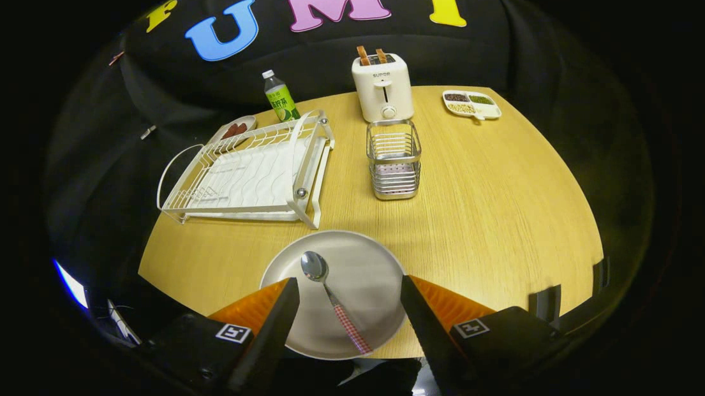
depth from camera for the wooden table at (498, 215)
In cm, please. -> 25.5
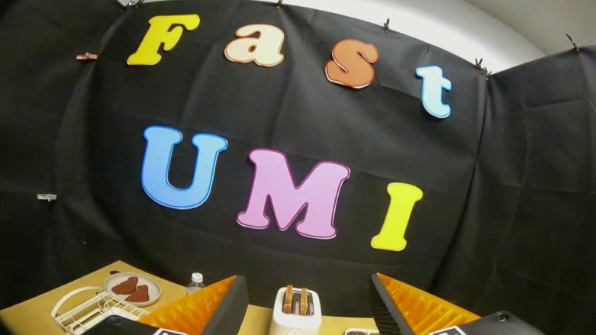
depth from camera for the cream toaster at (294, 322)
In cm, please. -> 46.0
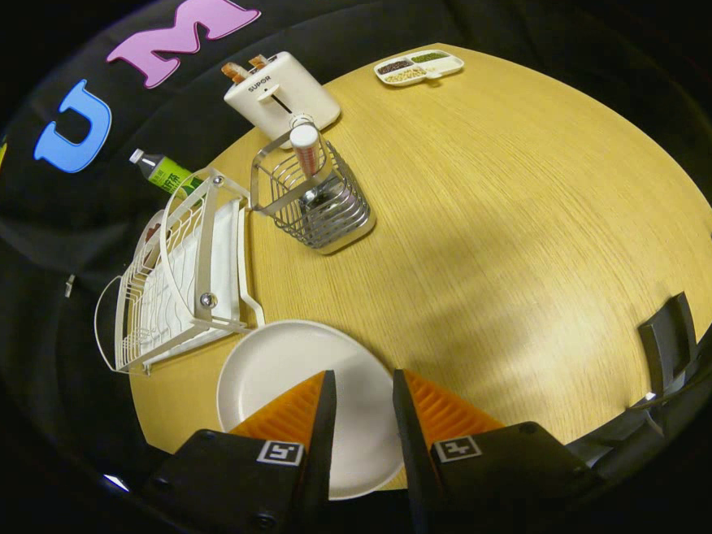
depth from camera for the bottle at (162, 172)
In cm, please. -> 35.3
